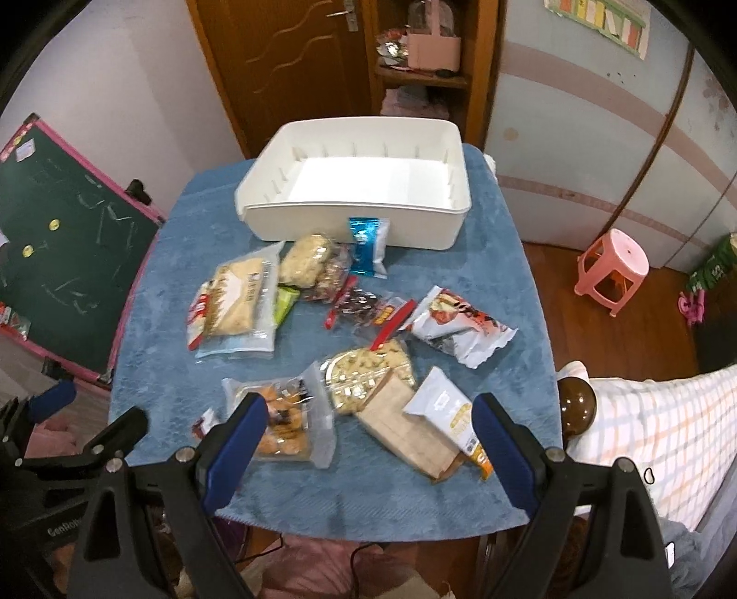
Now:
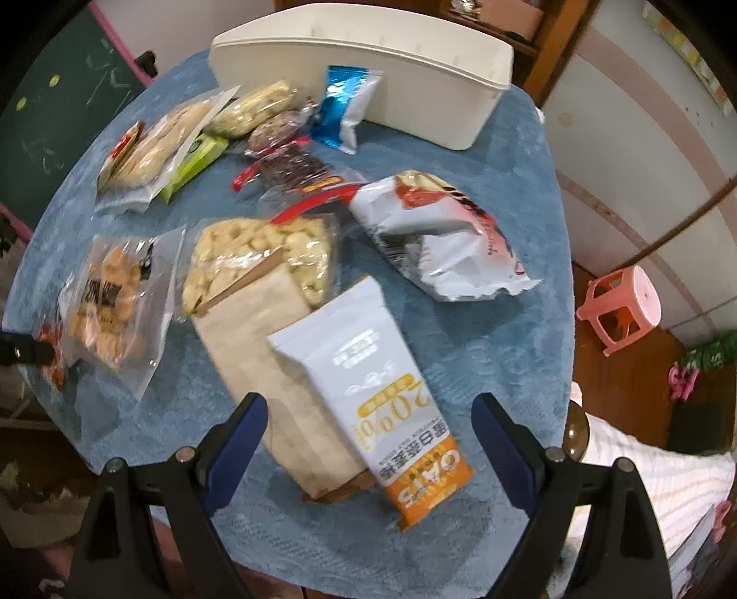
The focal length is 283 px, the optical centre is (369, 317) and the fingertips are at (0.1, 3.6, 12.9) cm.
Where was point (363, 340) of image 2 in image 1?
[443, 396]
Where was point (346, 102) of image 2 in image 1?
[372, 246]
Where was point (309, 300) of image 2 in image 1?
[409, 385]
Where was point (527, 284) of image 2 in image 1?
[510, 335]
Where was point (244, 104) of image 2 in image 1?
[305, 264]
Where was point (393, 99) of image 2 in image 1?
[398, 231]
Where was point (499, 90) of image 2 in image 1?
[466, 211]
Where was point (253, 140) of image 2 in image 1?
[322, 290]
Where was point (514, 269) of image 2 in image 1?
[500, 331]
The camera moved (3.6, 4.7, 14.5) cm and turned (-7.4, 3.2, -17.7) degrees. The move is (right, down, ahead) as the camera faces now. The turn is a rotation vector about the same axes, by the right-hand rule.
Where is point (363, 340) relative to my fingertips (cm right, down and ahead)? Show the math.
Match in image 1: (443, 396)
Lens distortion: too large to triangulate
Estimated depth ≈ 11.6 cm
Right of the camera = (x - centre x) · depth / focal length = (363 - 369) · 11.6 / 283 = -0.2 cm
Down from the camera = (y - centre y) · depth / focal length = (340 - 317) · 11.6 / 283 = 0.9 cm
Offset = (right, down, depth) - fingertips = (-0.2, 0.9, 11.6) - (0.1, 3.6, 12.9) = (-0.3, -2.7, -1.3) cm
Between the fingers? no
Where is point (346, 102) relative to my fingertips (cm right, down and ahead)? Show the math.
Match in image 1: (372, 246)
Lens distortion: too large to triangulate
Estimated depth ≈ 17.6 cm
Right of the camera ≈ -1.8 cm
Down from the camera ≈ -17.1 cm
Offset = (right, down, depth) - fingertips = (-1.8, -17.1, 17.6) - (0.1, 3.6, 12.9) = (-1.9, -20.7, 4.7) cm
Between the fingers? no
